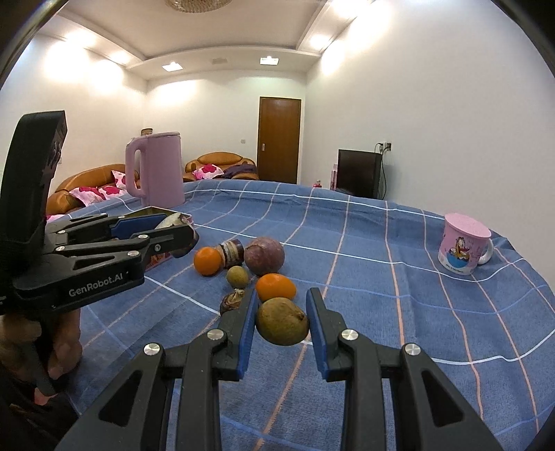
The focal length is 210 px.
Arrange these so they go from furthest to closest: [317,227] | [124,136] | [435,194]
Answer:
[124,136] → [435,194] → [317,227]

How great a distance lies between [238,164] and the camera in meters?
3.80

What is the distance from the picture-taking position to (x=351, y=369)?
61 mm

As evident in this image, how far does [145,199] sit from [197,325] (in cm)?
48.2

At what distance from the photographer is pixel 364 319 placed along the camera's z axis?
0.637ft

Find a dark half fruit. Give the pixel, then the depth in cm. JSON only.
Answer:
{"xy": [231, 252], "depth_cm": 27.1}

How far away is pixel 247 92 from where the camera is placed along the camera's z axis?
12.124 feet

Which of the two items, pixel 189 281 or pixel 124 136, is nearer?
pixel 189 281

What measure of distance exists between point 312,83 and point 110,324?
4456mm

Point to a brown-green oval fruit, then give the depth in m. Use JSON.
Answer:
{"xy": [281, 326], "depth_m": 0.098}

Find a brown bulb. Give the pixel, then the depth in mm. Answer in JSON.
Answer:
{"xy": [233, 301], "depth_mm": 190}

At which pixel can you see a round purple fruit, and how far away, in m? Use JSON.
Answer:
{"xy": [264, 255], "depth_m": 0.247}

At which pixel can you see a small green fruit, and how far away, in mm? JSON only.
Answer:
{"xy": [237, 276], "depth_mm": 235}

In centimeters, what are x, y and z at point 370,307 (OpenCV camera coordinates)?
(9.9, 7.6, 21.0)

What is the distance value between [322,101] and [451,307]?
3585 millimetres

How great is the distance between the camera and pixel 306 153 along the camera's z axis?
13.306 feet

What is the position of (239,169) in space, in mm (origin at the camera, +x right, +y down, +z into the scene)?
(-719, -1228, 3596)

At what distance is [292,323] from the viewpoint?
10.0 cm

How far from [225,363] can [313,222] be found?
1.326 ft

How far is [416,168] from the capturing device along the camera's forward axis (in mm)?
1192

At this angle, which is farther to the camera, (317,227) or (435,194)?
(435,194)

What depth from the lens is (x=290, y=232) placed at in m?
0.40
